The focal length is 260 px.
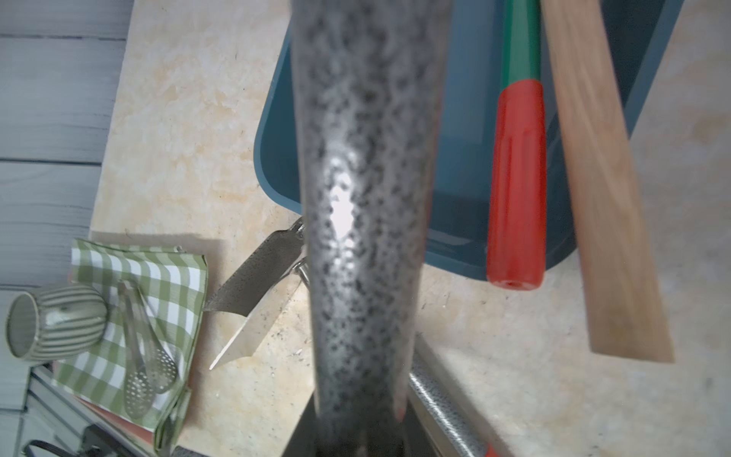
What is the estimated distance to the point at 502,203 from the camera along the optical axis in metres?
0.134

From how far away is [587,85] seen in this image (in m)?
0.126

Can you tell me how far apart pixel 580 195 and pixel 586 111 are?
0.127 feet

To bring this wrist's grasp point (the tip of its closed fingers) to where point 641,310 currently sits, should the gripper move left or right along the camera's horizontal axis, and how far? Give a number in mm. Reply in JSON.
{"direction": "right", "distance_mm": 113}

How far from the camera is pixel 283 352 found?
0.279 m

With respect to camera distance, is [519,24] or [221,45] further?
[221,45]

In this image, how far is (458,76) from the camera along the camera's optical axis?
0.228 m

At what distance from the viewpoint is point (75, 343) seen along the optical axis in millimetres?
344

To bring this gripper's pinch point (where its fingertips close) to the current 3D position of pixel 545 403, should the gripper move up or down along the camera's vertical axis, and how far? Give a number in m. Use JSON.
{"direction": "down", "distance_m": 0.060}

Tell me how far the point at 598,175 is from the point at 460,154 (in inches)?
4.53

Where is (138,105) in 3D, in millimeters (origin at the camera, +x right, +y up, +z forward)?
(-371, 214, 426)

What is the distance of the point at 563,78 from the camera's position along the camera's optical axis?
133 millimetres

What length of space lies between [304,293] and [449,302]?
0.481 ft

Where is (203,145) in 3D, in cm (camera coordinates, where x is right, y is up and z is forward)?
(-21.9, 12.6, 35.8)

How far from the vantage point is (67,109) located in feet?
1.453

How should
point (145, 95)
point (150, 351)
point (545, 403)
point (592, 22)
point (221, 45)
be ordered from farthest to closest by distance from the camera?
point (145, 95) → point (221, 45) → point (150, 351) → point (545, 403) → point (592, 22)

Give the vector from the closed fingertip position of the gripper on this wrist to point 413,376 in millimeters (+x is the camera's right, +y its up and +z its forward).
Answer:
(41, -47, 105)

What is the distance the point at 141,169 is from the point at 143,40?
211 mm

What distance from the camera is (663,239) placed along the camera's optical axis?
0.564 ft

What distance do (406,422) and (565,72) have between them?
17.1 centimetres

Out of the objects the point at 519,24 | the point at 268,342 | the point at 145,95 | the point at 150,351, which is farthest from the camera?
the point at 145,95

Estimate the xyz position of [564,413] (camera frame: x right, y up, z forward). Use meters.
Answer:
(0.147, -0.115, 0.185)

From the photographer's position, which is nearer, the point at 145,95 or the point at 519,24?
the point at 519,24

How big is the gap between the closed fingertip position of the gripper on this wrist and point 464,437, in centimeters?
13.8

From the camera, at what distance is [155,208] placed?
388 mm

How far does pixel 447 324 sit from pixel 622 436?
0.414 ft

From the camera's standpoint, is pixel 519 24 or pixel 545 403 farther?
pixel 545 403
